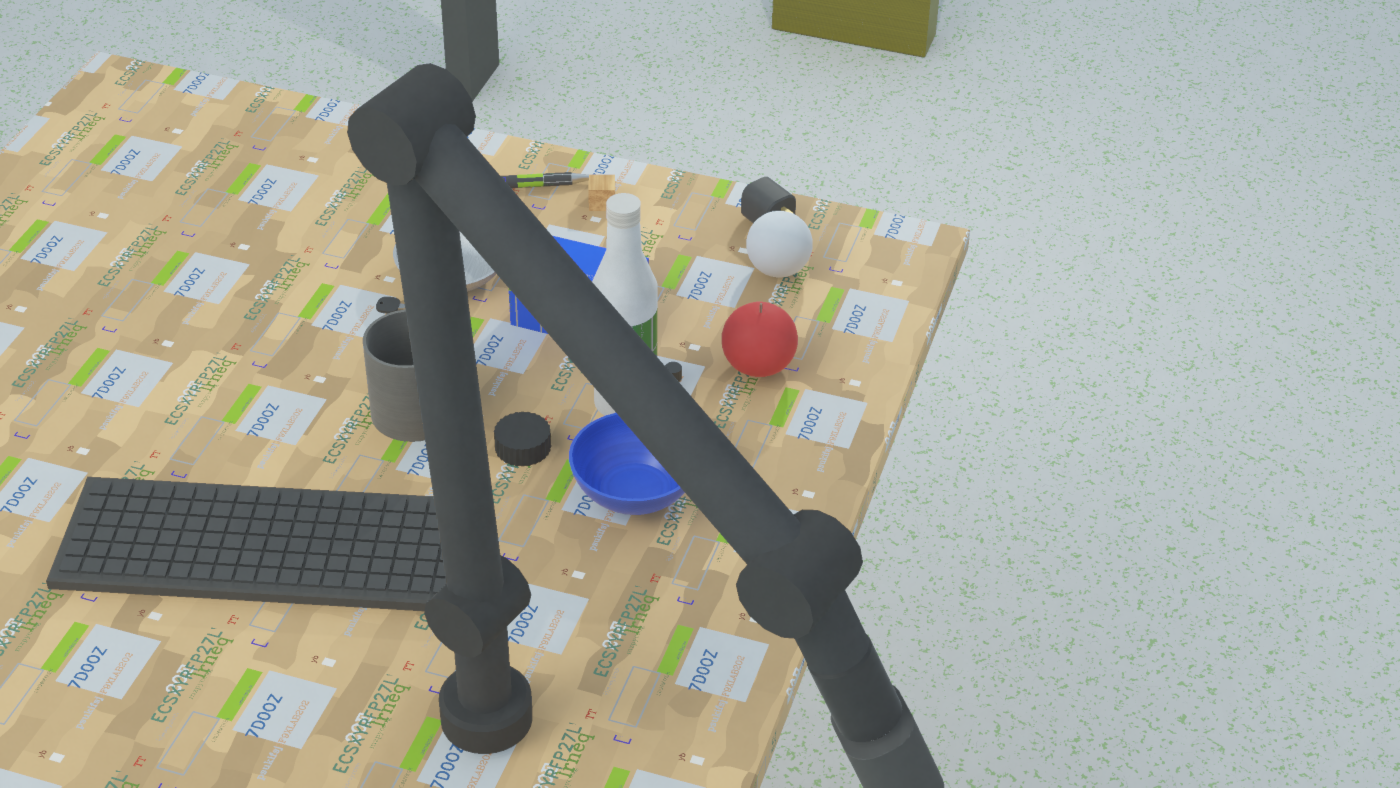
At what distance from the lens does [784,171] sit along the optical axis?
3474 mm

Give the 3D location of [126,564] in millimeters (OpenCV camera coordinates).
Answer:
(-494, 147, 1919)

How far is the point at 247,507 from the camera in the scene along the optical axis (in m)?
1.969

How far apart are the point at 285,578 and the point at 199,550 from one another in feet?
0.280

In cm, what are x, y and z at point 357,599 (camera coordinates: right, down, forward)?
(-29.2, 17.5, 189.4)

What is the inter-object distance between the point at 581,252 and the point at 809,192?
4.321ft

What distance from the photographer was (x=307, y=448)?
6.731ft

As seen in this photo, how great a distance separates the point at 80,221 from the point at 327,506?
21.03 inches

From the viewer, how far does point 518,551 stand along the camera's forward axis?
195.6cm

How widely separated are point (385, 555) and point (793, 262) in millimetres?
538

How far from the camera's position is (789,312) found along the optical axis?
7.248 ft

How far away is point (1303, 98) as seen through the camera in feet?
11.965

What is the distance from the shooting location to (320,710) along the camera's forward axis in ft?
5.963

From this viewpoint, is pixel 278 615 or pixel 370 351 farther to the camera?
pixel 370 351

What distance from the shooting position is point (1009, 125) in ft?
11.736

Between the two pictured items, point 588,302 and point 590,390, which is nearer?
point 588,302

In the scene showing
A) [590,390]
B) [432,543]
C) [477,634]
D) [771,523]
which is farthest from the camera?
[590,390]
